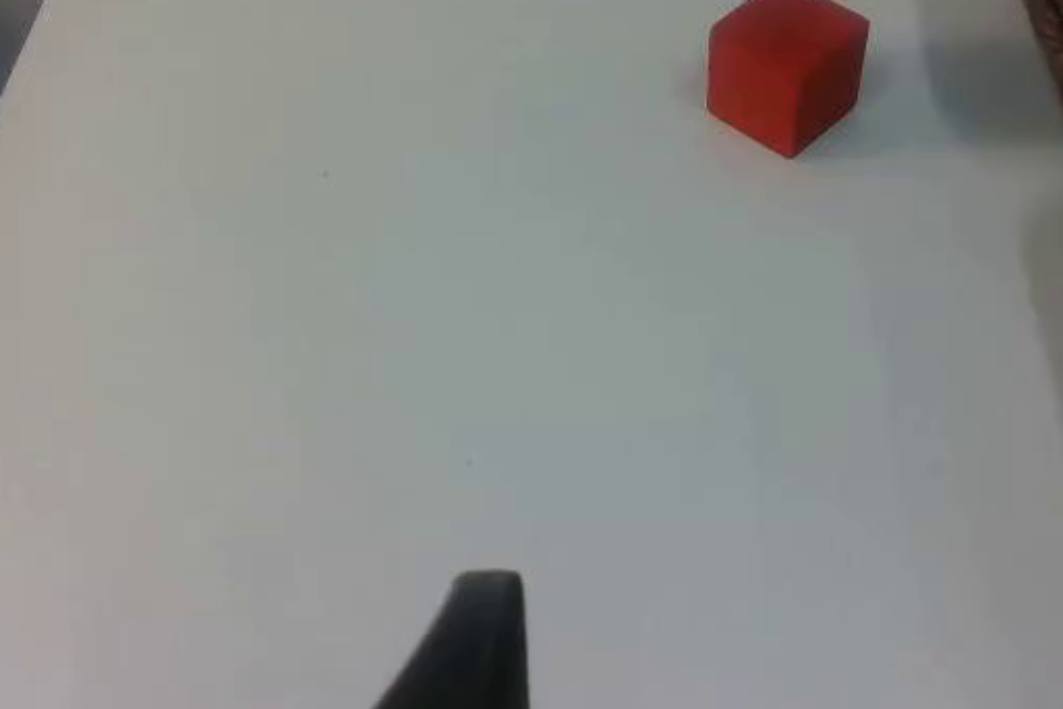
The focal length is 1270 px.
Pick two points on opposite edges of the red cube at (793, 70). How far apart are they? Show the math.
True size: about 7.4 cm
Endpoints: (711, 30), (854, 101)
Size in the image = sqrt((854 - 711)^2 + (101 - 30)^2) = 160 px
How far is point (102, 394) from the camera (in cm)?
50.0
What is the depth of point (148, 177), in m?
0.580
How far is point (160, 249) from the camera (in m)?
0.549
